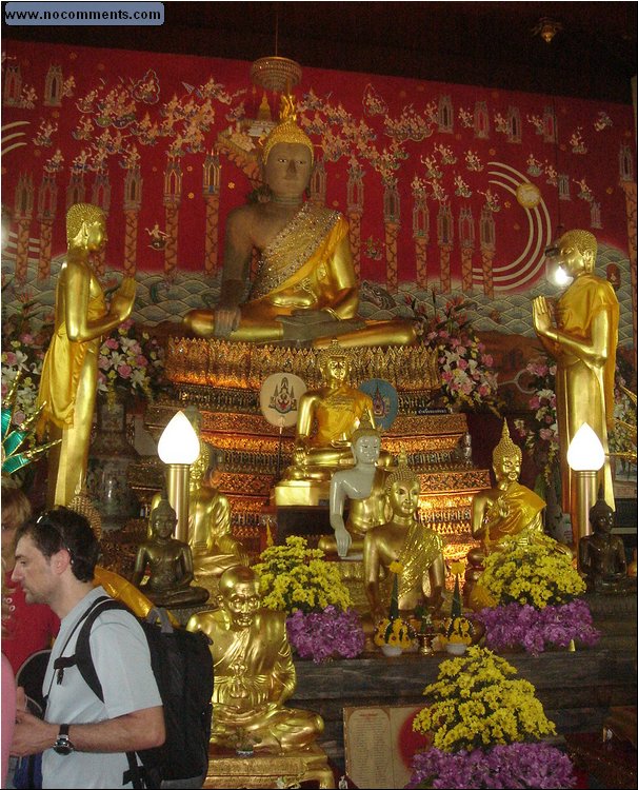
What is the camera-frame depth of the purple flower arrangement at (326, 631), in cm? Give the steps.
Edges: (288, 634), (365, 634)
Actual span across the view ≈ 28.2 cm
Span in the image = 365 − 288 = 77 px
Focal length ≈ 980 px
Distance from the camera = focal length × actual span ÷ span in the image = 980 × 28.2 ÷ 77 = 358.9 cm
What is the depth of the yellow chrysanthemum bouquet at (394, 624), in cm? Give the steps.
Edges: (399, 563), (379, 647)
Actual span across the view ≈ 32.7 cm
Span in the image = √((399 − 379)² + (647 − 563)²) = 86 px
Distance from the camera = focal length × actual span ÷ span in the image = 980 × 32.7 ÷ 86 = 372.6 cm
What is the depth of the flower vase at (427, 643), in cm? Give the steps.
Edges: (426, 631), (426, 655)
Actual span across the view ≈ 9.1 cm
Span in the image = 655 − 631 = 24 px
Distance from the camera = focal length × actual span ÷ span in the image = 980 × 9.1 ÷ 24 = 371.6 cm
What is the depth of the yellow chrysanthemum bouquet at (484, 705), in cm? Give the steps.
Edges: (412, 723), (554, 723)
Actual span across the view ≈ 39.3 cm
Span in the image = 554 − 412 = 142 px
Distance from the camera = focal length × actual span ÷ span in the image = 980 × 39.3 ÷ 142 = 271.2 cm
